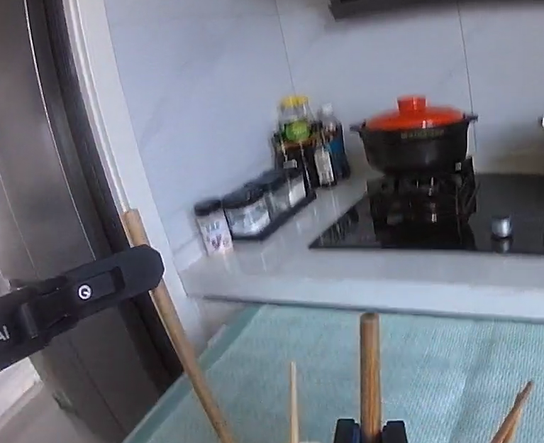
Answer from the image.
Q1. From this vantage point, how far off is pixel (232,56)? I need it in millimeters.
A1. About 1006 millimeters.

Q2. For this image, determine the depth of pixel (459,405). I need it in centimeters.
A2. It's roughly 42 centimeters from the lens.

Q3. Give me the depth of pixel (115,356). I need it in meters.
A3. Estimated at 1.08 meters.

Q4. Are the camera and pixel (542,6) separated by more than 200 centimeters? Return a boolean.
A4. false

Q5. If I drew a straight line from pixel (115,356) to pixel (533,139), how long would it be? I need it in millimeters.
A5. Approximately 1204 millimeters.

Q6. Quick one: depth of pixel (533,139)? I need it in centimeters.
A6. Roughly 92 centimeters from the viewpoint.

